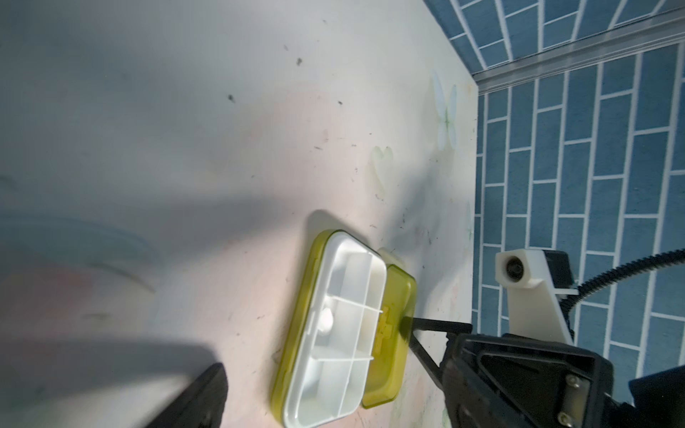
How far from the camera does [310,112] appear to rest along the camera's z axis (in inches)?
4.96

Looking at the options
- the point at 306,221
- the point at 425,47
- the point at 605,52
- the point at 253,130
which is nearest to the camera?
the point at 253,130

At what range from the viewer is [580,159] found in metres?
0.435

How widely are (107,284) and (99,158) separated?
34mm

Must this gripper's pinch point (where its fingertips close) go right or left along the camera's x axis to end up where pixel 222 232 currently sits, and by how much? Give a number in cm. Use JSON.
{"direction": "left", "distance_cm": 4.4}

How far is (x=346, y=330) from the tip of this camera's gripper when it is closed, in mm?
43

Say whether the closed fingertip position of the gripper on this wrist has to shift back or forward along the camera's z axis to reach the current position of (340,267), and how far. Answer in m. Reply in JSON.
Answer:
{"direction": "forward", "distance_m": 0.050}

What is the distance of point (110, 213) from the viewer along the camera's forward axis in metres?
0.069

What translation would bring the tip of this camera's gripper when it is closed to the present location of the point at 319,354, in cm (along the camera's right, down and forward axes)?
(-0.8, 1.0, 2.8)

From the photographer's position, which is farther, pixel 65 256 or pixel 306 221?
pixel 306 221

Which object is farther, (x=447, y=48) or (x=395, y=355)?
(x=447, y=48)

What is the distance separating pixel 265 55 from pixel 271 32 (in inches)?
0.44

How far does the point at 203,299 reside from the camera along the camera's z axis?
90mm

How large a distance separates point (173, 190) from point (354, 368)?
123 mm

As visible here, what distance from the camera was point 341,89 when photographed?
0.477 ft

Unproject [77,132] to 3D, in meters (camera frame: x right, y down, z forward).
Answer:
(-0.068, -0.024, 0.064)

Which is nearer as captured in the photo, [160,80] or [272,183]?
[160,80]

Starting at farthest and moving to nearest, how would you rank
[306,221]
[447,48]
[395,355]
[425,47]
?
[447,48]
[425,47]
[395,355]
[306,221]

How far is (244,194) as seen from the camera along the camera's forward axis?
0.100m

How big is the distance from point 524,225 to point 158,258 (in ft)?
2.030

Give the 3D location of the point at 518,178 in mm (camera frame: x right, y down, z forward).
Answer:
(380, -99, 493)

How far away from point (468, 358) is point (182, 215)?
0.175 metres

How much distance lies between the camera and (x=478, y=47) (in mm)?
384

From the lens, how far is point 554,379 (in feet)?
0.447

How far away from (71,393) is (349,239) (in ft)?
0.375

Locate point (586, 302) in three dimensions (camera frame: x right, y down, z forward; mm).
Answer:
(482, 129, 456)

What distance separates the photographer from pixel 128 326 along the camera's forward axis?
0.073 m
